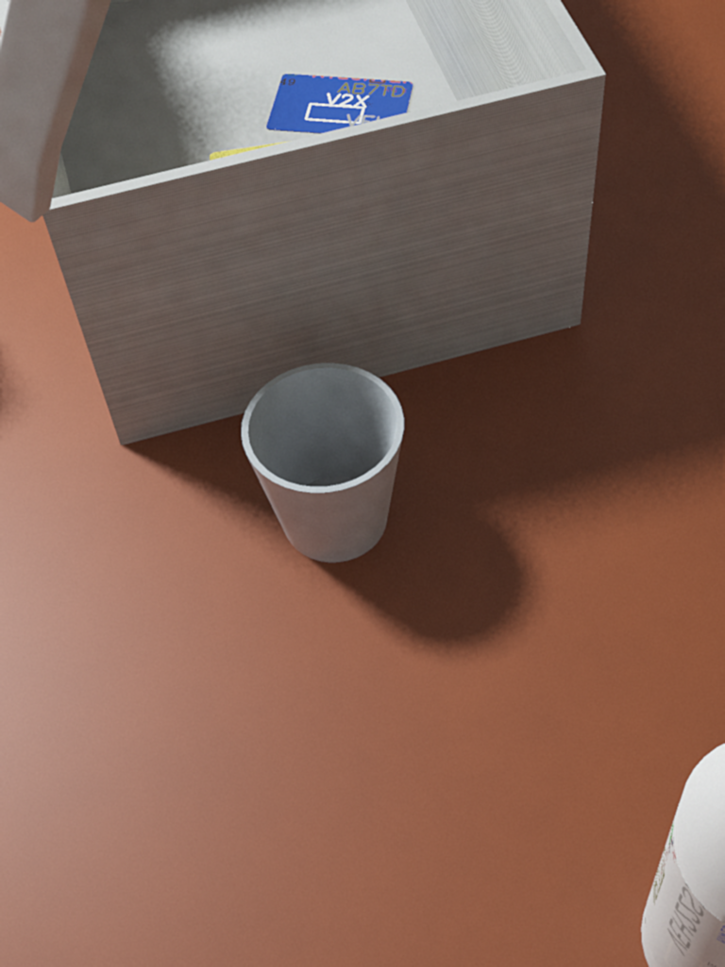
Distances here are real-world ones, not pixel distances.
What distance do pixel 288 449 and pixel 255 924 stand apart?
22.7 centimetres

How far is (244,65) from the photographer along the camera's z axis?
2.990ft

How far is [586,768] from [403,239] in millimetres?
265

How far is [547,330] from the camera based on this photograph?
76.6 cm

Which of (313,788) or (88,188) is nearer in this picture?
(313,788)

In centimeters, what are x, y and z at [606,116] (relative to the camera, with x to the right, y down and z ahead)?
(15.2, -22.8, 86.6)

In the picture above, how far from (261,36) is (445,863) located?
57.5 cm

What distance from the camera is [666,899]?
0.512 m

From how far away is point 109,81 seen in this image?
91.0 cm

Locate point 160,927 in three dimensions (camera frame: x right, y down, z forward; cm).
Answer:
(-8.6, 18.9, 59.1)

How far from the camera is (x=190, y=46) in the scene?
926 millimetres

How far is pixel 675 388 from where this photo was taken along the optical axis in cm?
74.1

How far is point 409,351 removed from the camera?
2.452 feet

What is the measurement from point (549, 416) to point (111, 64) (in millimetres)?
403

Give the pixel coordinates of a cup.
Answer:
(326, 448)

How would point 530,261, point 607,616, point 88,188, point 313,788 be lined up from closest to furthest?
point 313,788 < point 607,616 < point 530,261 < point 88,188

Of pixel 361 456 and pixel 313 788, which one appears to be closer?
pixel 313 788

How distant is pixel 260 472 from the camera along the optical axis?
63.1cm
